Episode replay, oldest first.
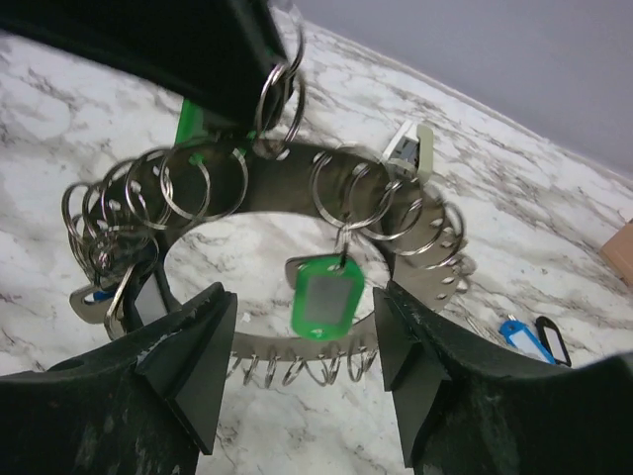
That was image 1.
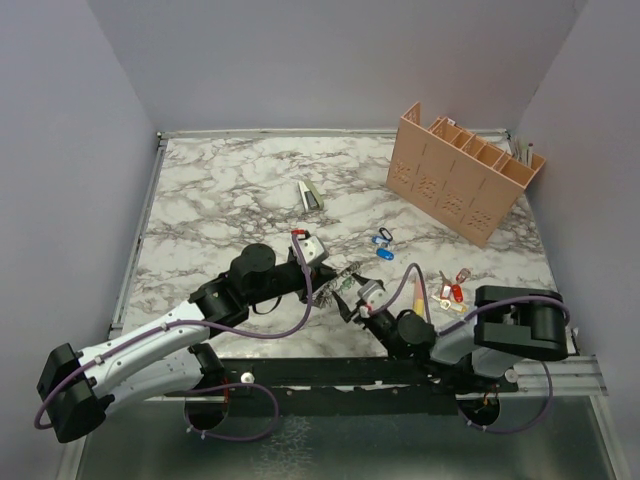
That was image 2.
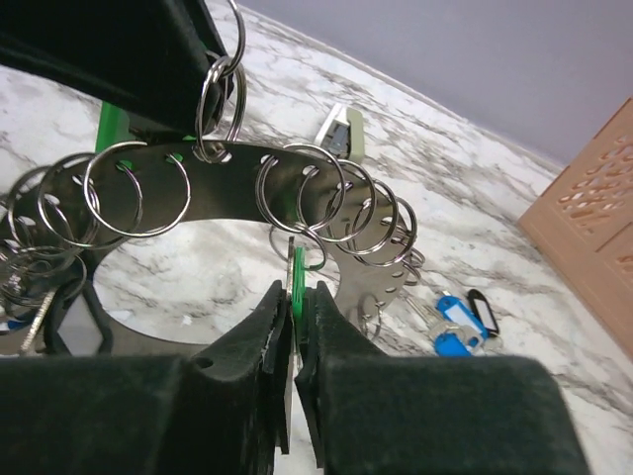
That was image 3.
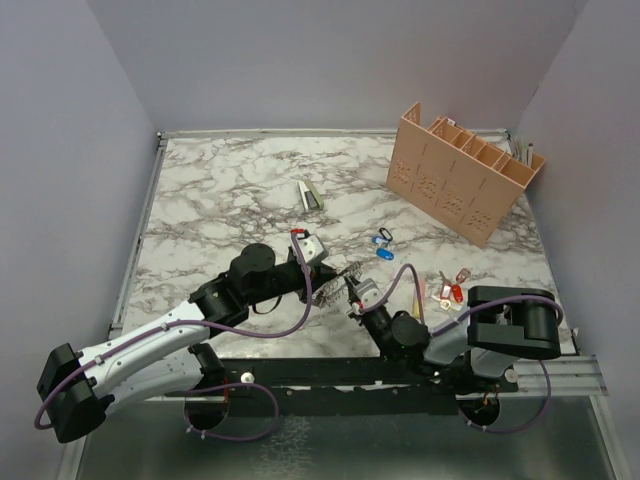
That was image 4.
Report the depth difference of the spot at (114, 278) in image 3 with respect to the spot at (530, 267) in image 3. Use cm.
-14.3 cm.
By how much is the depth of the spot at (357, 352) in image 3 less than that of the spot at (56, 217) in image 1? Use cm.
21.9 cm.
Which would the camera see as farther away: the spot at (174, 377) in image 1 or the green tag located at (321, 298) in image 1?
The green tag located at (321, 298) in image 1.
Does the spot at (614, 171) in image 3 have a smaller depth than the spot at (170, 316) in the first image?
Nope.
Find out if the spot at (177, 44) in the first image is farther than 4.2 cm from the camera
Yep.
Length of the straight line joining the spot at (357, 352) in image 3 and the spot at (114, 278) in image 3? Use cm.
23.7 cm.
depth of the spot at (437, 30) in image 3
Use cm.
59.6 cm.
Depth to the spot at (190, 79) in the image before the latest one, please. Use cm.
7.4 cm.
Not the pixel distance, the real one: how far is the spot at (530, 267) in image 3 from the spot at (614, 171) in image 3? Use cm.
11.8 cm.
